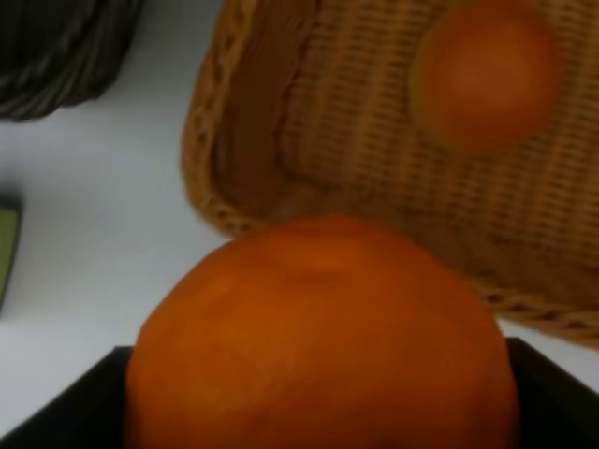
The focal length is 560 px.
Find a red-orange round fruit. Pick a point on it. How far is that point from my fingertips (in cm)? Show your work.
Where the fingertips would meet: at (320, 373), depth ~ 12.0 cm
Red-orange round fruit: at (488, 79), depth ~ 23.7 cm
Ahead = object depth - fingertip depth = 23.7 - 12.0 = 11.7 cm
Right of the fingertips ~ 7.4 cm
Down from the fingertips ~ -9.3 cm
Straight-line distance = sqrt(ahead**2 + right**2 + down**2) = sqrt(11.7**2 + 7.4**2 + (-9.3)**2) = 16.7 cm
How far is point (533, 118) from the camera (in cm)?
24.6
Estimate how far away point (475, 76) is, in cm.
23.7
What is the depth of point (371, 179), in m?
0.283
